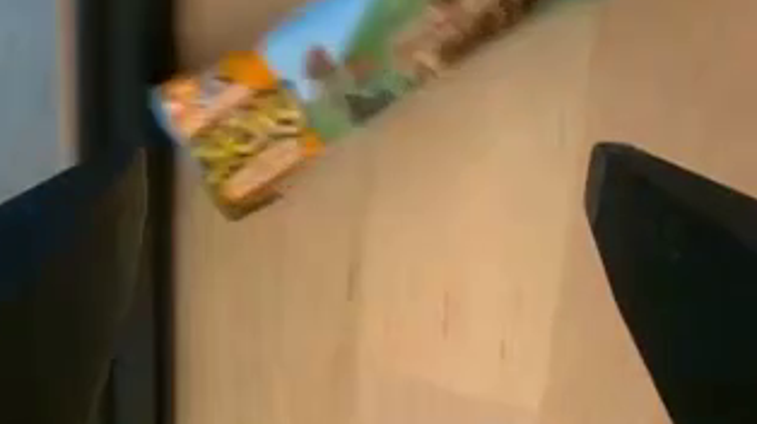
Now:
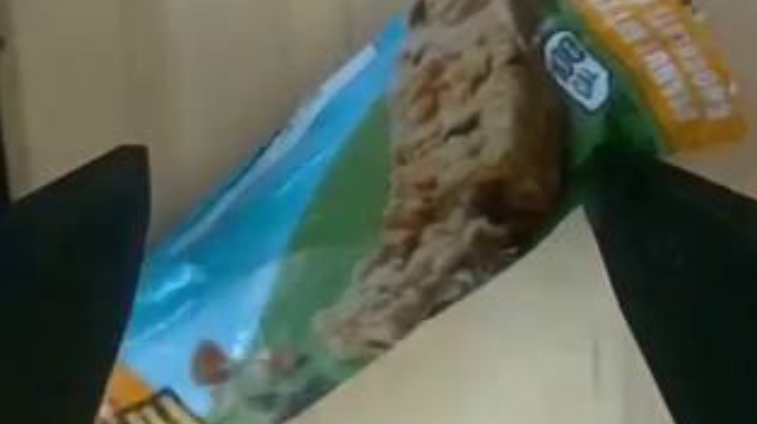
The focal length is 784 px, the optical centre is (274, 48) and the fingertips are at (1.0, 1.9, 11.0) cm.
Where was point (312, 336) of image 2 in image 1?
[385, 52]
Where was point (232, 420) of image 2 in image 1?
[324, 112]
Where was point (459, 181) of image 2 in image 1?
out of view
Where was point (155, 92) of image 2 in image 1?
out of view
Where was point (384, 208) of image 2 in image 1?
out of view
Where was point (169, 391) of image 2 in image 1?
[285, 82]
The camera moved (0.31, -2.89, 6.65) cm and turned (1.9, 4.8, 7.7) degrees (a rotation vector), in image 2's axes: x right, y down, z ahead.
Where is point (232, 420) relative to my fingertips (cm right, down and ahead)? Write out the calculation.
In image 1: (324, 112)
Lens distortion: small
With the camera's turn undone = (324, 112) rotated by (-1.9, -4.8, -7.7) degrees = (268, 135)
Disparity in y = 135 - 420 = -285 px
Pixels from centre = 135 - 48 = 87 px
Depth = (focal length * move down - pixels from centre * move ahead) / disparity = (784 * (-2.89) - 87 * 6.65) / (-285) = (-2265.76 - 578.55) / (-285) = -2844.31 / (-285) = 10.0 cm
Right of the camera = (x - centre x) * depth / focal length = (232 - 274) * 10.0 / 784 = -0.5 cm
Down from the camera = (y - centre y) * depth / focal length = (420 - 48) * 10.0 / 784 = 4.7 cm
Offset = (right, down, depth) - fingertips = (-0.5, 4.7, 10.0) - (1.0, 1.9, 11.0) = (-1.5, 2.8, -1.0) cm
Would the fingertips close on that exact spot? no
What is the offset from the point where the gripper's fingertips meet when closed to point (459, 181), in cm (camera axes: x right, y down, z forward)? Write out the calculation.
In image 1: out of view, so can't triangulate
Depth by eye ~ 9.2 cm
Right of the camera = (x - centre x) * depth / focal length = (459 - 274) * 9.2 / 784 = 2.2 cm
Down from the camera = (y - centre y) * depth / focal length = (181 - 48) * 9.2 / 784 = 1.6 cm
Offset = (right, down, depth) - fingertips = (2.2, 1.6, 9.2) - (1.0, 1.9, 11.0) = (1.2, -0.3, -1.8) cm
Would the fingertips close on that exact spot? yes
